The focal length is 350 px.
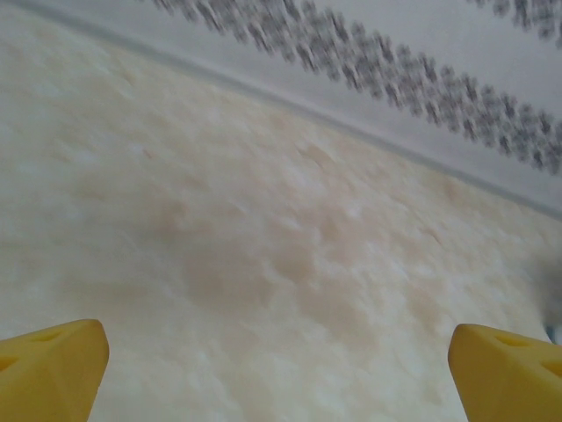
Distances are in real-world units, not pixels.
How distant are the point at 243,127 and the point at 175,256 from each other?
0.560 feet

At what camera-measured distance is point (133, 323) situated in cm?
22.6

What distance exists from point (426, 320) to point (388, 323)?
4.3cm

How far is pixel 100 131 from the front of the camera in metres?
0.304

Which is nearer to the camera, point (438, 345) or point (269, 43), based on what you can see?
point (438, 345)

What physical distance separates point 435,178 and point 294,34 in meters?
0.251

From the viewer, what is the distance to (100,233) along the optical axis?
0.253m

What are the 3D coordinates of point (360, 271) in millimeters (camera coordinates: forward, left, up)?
(318, -79, -53)

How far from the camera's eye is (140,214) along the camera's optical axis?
0.272 meters

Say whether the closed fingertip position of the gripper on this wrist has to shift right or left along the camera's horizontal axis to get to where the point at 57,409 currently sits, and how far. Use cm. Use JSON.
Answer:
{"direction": "left", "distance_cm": 4.9}

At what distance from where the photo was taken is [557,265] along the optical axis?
0.436 metres

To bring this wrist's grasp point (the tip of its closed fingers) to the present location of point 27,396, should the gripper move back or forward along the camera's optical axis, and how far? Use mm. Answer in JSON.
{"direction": "back", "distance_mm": 27}

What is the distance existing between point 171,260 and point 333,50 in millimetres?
301

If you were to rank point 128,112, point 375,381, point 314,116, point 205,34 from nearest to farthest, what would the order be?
point 375,381, point 128,112, point 205,34, point 314,116

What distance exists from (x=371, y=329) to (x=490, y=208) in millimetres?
284

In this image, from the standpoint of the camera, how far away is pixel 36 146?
0.896 ft

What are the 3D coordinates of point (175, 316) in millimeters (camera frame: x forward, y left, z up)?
(238, 69, -71)

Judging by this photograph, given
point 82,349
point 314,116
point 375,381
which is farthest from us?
point 314,116

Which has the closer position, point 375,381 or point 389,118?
point 375,381

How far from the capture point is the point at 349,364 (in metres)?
0.263

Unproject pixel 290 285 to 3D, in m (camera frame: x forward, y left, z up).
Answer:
(0.284, -0.012, -0.059)

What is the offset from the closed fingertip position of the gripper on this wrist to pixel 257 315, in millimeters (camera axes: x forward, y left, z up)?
(166, 14, -42)

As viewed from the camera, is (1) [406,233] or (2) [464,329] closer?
(2) [464,329]

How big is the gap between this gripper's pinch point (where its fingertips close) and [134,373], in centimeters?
15.9

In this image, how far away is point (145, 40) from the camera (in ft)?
1.328

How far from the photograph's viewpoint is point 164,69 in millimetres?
381

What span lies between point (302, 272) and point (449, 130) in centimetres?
31.3
